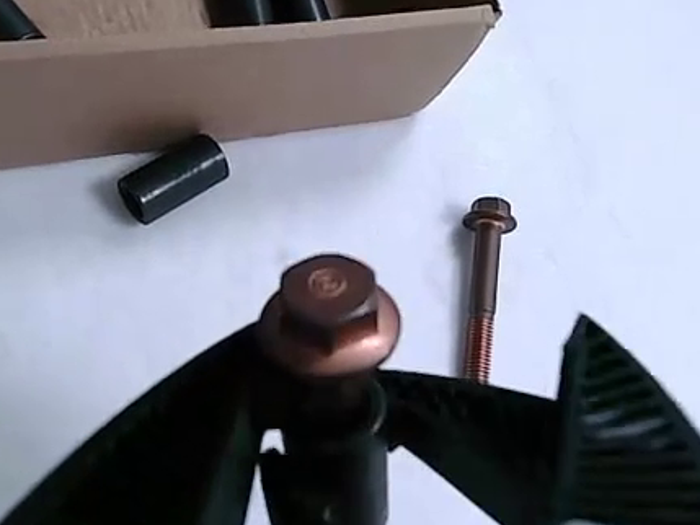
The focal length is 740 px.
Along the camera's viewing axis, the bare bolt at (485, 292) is 27.3 cm out.
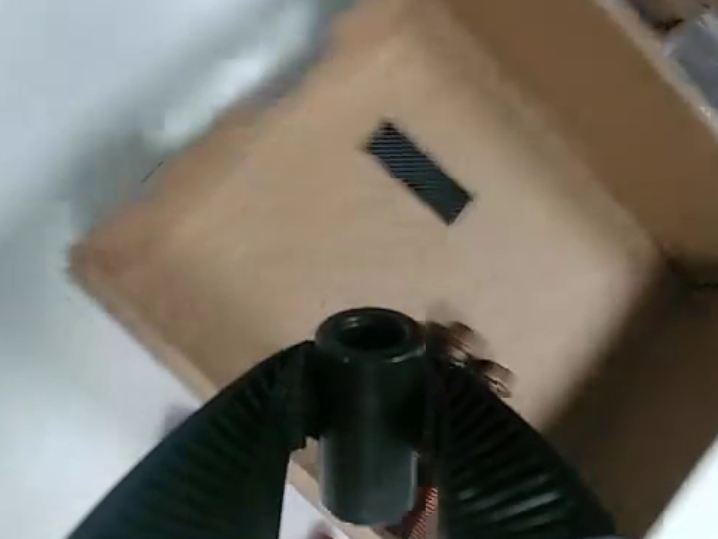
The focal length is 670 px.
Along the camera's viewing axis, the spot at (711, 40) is 113.0 cm out.
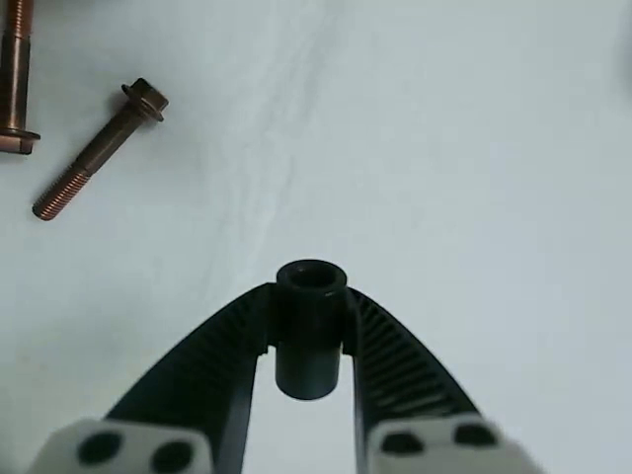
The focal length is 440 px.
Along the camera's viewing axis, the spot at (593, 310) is 26.1 cm out.
